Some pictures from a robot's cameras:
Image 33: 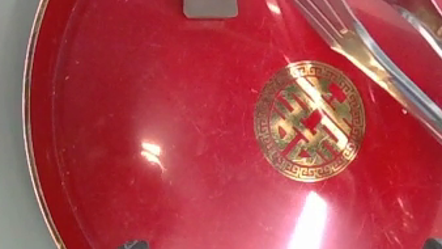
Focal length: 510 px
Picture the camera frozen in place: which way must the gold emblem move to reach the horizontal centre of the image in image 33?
left
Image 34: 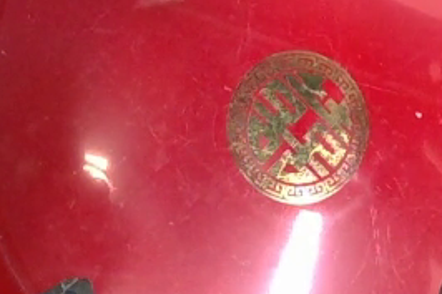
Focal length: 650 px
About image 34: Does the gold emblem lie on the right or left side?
right
